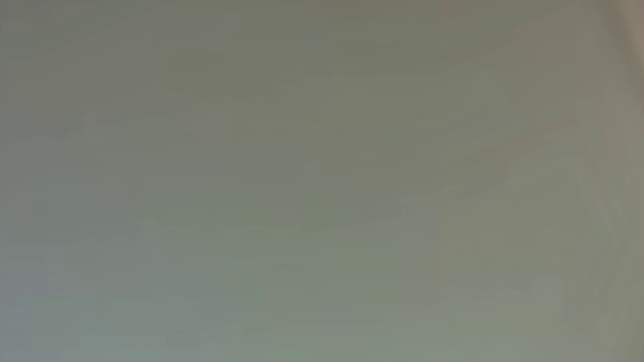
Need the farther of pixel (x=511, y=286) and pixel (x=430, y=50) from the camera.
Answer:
In this photo, of pixel (x=511, y=286) and pixel (x=430, y=50), the more distant one is pixel (x=511, y=286).
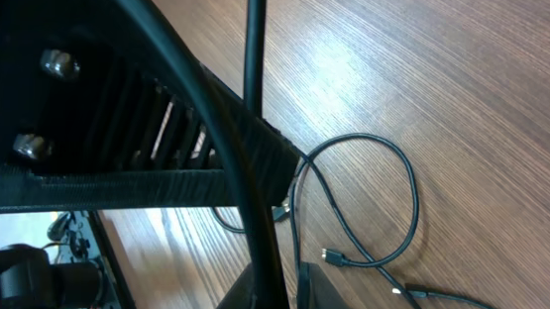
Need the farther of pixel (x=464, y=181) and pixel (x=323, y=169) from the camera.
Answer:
In this photo, of pixel (x=464, y=181) and pixel (x=323, y=169), the more distant one is pixel (x=323, y=169).
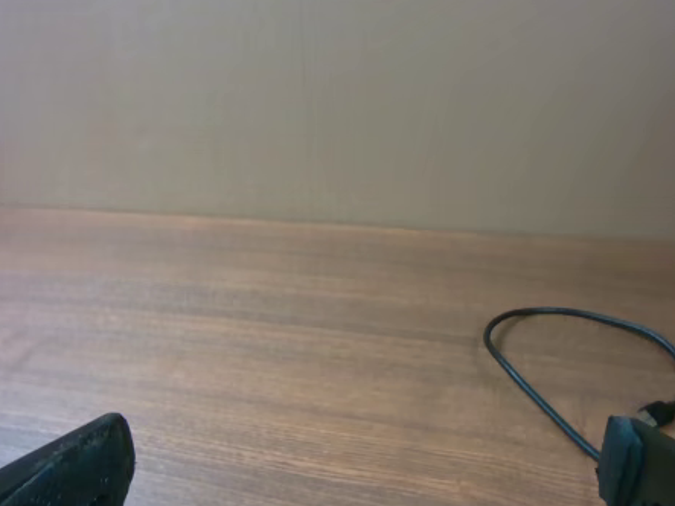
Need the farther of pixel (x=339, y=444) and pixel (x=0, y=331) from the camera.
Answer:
In this photo, of pixel (x=339, y=444) and pixel (x=0, y=331), the more distant one is pixel (x=0, y=331).
